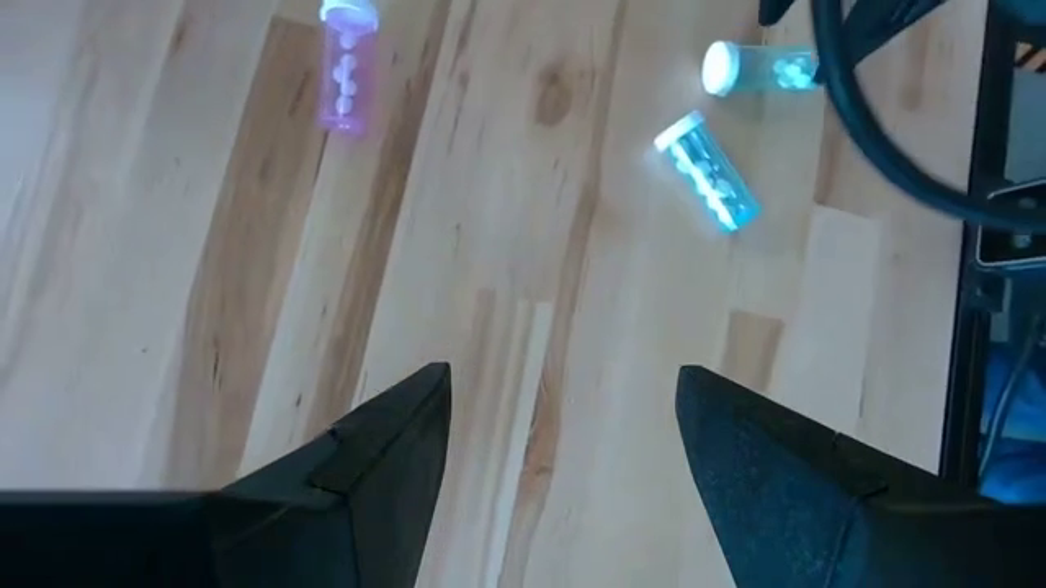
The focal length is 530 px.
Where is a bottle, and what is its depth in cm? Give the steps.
Position in the image: (350, 49)
Edges: (323, 67), (374, 67)
Apparent span = 374 − 323 = 51 px
Physical span ≈ 2.6 cm
Depth = focal length × physical span / apparent span = 530 × 2.6 / 51 = 27.0 cm
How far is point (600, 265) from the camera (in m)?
0.278
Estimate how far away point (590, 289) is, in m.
0.276
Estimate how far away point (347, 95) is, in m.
0.271
